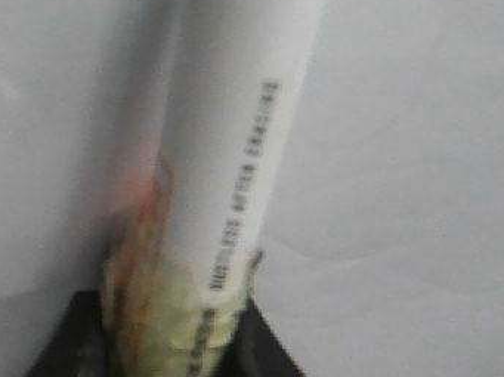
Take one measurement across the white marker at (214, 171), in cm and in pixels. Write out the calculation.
True size ≈ 1.4 cm
Edges: (160, 157), (272, 186)
Size in pixels = √((272 − 160)² + (186 − 157)²) = 116 px
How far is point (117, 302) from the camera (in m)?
0.099
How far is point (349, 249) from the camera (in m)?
0.140
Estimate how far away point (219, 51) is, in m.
0.076
